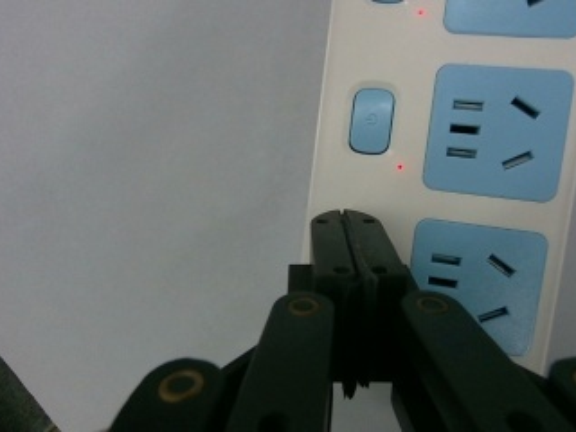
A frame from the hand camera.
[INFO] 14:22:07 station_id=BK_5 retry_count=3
How much distance lies between pixel (40, 42) and pixel (530, 152), point to point (millimetres)?

193 mm.

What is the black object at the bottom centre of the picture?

A robotic gripper

How far does the power strip located at (326, 135) sit from pixel (153, 249) (millimetres)?

90 mm.

Could you estimate how much farther pixel (215, 290) is from the camera than the power strip located at (326, 135) (millimetres)?

43 mm.

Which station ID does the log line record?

The log line records the station ID BK_5.

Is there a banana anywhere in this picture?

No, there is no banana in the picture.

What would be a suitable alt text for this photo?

A black robotic gripper hovers over a white power strip with blue sockets on a pale grey surface.

